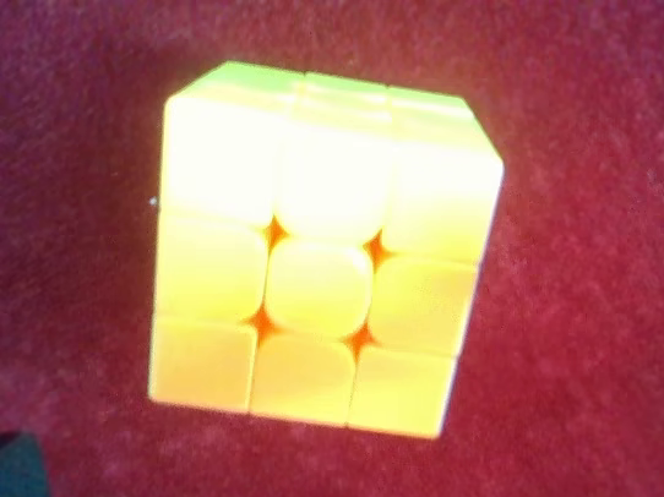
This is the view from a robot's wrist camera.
1. Tell me how wide the cube is.
A. 27.4 cm
B. 9.6 cm
C. 5.7 cm
D. 16.2 cm
C
